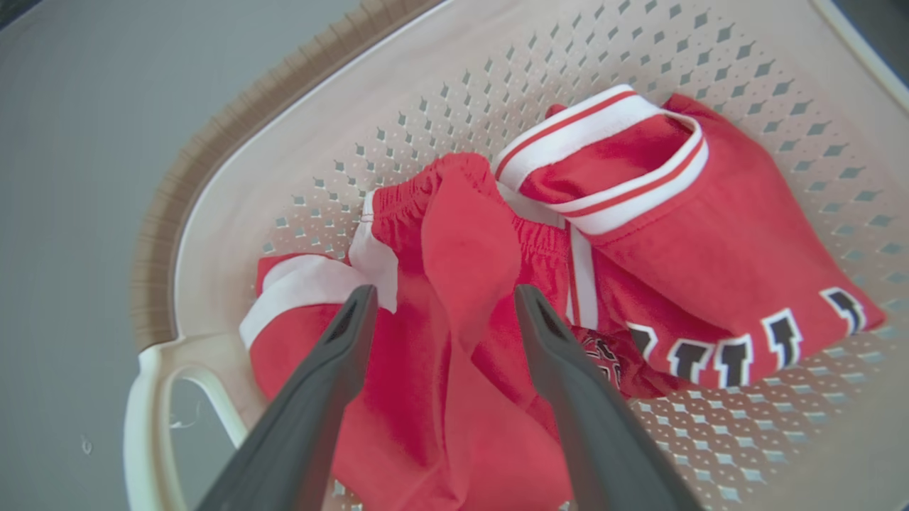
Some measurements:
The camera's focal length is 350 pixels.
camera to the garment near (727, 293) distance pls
Around 4.7 in.
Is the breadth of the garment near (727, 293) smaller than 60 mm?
No.
